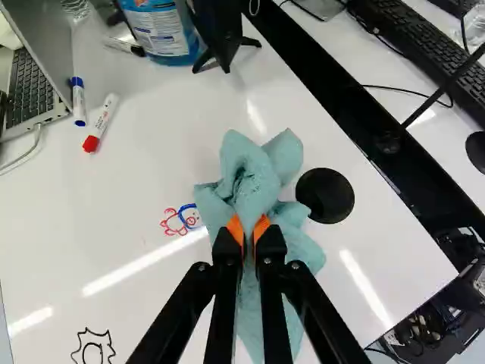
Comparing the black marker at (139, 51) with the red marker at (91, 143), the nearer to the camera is the red marker.
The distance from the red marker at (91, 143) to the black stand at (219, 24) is 28.3 cm.
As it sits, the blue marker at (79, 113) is 1.6 cm tall.
